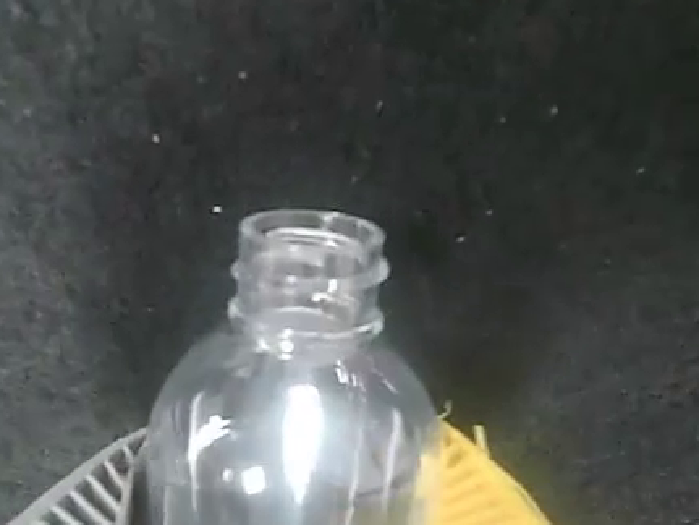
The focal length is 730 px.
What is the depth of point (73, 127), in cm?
10.7
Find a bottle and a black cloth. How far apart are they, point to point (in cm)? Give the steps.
Bottle: pixel (293, 430), depth ≈ 10.1 cm
Black cloth: pixel (16, 157), depth ≈ 10.9 cm
Gap across the image ≈ 5.7 cm
Depth gap = 10.9 − 10.1 = 0.8 cm
Distance = √(gap across the image² + depth gap²) = √(5.7² + 0.8²) = 5.8 cm
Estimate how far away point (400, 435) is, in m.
0.105
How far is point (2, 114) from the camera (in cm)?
10.7
